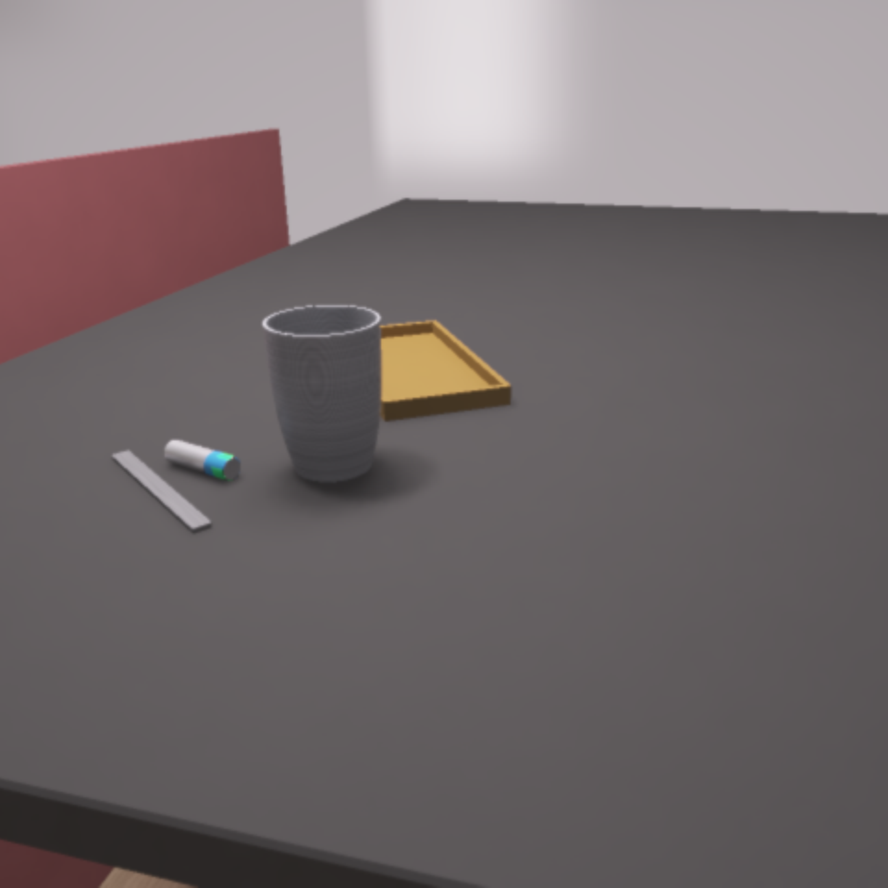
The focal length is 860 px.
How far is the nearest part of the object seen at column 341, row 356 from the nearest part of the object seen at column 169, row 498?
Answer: About 6 cm
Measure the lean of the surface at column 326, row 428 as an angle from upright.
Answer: About 7 degrees
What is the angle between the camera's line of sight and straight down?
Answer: About 66 degrees
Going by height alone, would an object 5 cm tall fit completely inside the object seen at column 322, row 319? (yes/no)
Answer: Yes
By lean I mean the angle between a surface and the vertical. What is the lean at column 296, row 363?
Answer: About 1 degree
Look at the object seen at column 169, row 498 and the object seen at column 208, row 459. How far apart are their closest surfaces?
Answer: About 1 cm
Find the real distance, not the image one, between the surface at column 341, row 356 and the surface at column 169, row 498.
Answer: About 12 cm
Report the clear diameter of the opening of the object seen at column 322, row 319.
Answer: About 6 cm
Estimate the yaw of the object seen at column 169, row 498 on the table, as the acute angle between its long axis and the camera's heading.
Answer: About 37 degrees
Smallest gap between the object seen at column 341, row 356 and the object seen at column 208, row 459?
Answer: About 3 cm
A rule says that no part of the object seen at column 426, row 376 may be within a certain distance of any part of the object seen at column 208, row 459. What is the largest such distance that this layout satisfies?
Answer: About 11 cm
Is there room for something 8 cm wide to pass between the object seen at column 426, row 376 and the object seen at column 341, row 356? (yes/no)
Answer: No
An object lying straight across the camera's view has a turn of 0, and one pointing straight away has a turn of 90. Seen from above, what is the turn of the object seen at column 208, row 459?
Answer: About 33 degrees
